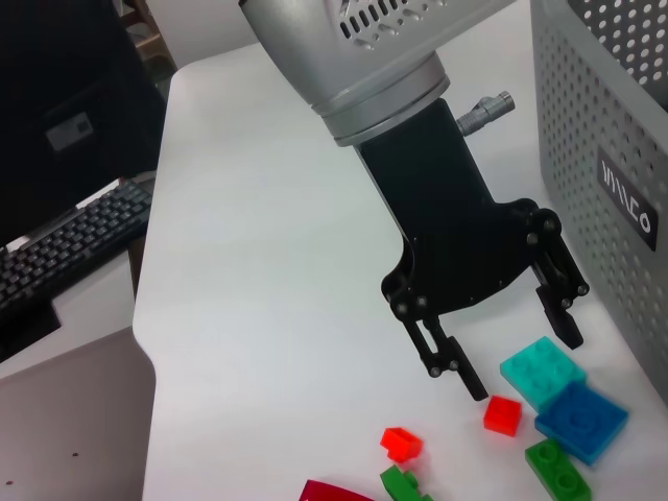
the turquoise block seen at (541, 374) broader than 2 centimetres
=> Yes.
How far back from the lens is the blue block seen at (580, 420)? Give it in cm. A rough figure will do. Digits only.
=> 31
